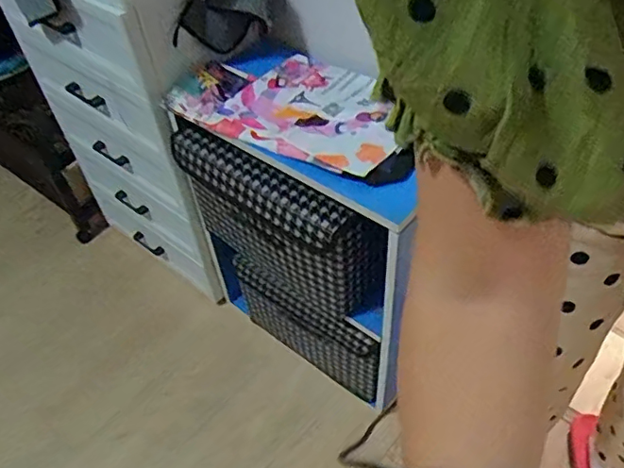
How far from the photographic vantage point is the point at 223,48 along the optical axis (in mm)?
956

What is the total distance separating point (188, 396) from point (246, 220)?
0.47 metres

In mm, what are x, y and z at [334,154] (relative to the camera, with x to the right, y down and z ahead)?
(32, -111, 790)

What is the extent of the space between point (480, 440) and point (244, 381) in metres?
0.97

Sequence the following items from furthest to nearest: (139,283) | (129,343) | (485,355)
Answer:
(139,283) → (129,343) → (485,355)

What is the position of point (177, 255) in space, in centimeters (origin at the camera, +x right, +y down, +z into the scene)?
(-32.3, 5.3, 134.2)

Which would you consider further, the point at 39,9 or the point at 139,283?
the point at 139,283

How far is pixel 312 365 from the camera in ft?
3.89

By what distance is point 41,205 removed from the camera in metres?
1.52

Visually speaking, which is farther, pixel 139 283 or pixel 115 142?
pixel 139 283

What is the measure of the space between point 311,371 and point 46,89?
0.78 m

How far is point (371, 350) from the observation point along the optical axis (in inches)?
38.18

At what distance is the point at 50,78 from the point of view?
3.493ft

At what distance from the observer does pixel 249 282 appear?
114.0 cm

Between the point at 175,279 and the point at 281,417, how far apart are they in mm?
489

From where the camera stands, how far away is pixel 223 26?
936mm

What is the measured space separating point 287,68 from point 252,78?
0.06m

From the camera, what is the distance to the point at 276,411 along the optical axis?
1140mm

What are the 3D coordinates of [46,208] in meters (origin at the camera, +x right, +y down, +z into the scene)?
(-0.726, -0.066, 1.532)

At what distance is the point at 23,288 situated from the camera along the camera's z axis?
1384 millimetres

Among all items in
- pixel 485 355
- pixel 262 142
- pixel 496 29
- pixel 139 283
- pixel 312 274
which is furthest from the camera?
pixel 139 283

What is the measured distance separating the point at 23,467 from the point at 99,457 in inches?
5.98

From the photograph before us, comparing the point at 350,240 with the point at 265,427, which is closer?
the point at 350,240
